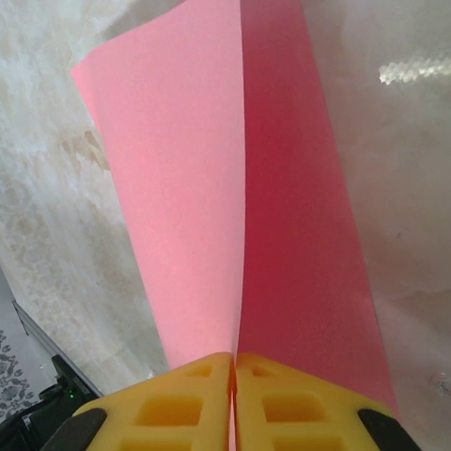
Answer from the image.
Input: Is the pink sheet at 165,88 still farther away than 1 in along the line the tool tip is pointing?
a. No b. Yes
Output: b
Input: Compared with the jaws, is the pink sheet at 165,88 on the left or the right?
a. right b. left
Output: b
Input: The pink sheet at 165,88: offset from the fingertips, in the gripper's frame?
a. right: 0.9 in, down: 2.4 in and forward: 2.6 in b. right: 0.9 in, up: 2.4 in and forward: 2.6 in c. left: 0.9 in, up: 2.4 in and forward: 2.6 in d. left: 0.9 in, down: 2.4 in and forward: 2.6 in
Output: c
